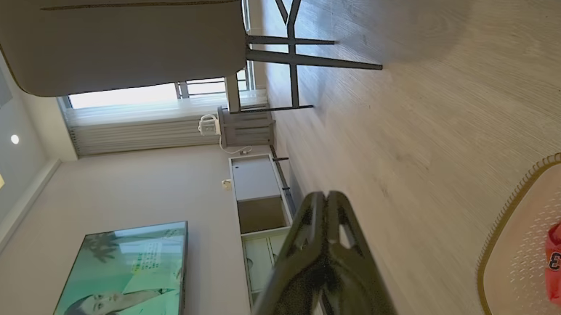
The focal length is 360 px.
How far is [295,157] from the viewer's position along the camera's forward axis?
9.305 feet

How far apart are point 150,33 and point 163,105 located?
3.140 m

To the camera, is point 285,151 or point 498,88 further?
point 285,151

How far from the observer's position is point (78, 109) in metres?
3.850

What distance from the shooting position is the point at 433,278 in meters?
0.928

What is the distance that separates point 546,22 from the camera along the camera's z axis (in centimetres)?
48.0

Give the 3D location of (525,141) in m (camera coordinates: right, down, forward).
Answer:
(0.410, -0.025, 0.555)

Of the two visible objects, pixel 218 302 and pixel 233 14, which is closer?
pixel 233 14

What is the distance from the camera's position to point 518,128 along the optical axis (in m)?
0.564

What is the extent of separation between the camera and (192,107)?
3861 millimetres

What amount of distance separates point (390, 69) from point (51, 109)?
144.36 inches

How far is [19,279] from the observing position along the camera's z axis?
2.689m

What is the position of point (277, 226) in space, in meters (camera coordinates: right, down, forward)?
(-0.010, 0.507, 2.709)

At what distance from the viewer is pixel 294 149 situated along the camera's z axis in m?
2.794

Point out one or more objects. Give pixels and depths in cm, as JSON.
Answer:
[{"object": "television", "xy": [110, 308], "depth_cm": 231.8}, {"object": "laundry basket", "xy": [512, 289], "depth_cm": 46.9}]

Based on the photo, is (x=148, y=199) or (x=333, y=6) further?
(x=148, y=199)

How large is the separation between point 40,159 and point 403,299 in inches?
150.91

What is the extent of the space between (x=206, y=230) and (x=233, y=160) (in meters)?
0.601
